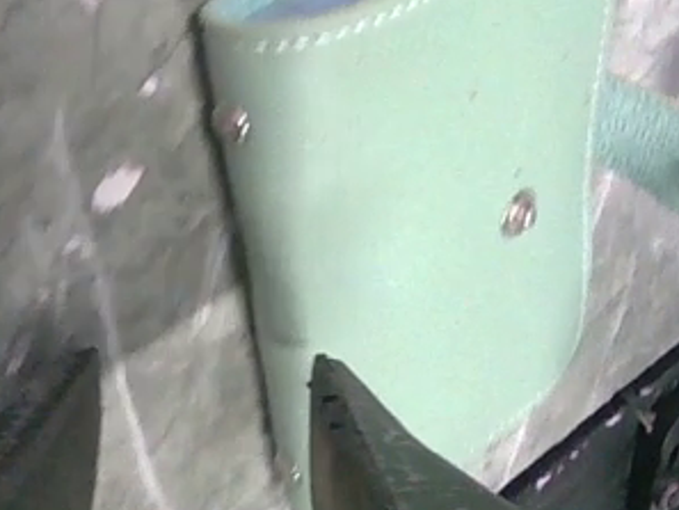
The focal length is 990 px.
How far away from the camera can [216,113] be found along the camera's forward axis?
0.145 m

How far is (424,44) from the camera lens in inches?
5.65

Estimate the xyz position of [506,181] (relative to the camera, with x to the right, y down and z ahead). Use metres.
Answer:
(0.028, -0.013, 0.175)

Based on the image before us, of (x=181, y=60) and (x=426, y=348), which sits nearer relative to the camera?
(x=181, y=60)

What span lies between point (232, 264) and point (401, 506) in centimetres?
8.3

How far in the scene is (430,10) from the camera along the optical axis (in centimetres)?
14.1

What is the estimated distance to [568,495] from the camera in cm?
31.2

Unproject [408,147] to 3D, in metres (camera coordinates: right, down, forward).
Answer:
(0.010, -0.016, 0.153)

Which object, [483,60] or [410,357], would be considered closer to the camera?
[483,60]

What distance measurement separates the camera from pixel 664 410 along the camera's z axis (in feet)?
1.103

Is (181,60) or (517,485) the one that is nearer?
(181,60)

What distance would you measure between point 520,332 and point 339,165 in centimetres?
7.0

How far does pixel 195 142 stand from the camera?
5.90 inches

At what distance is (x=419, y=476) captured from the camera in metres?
0.097

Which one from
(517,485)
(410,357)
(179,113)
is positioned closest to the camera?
(179,113)

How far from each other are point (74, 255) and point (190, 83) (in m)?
0.031

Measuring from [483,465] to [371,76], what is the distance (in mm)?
151

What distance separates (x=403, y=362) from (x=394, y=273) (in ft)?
0.066

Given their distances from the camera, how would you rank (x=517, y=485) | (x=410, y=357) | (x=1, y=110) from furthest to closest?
(x=517, y=485)
(x=410, y=357)
(x=1, y=110)

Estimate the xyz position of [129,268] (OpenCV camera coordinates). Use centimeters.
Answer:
(-3.2, 0.2, 14.9)

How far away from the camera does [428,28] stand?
143 millimetres

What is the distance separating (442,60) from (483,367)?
0.229 feet

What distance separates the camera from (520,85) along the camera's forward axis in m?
0.165
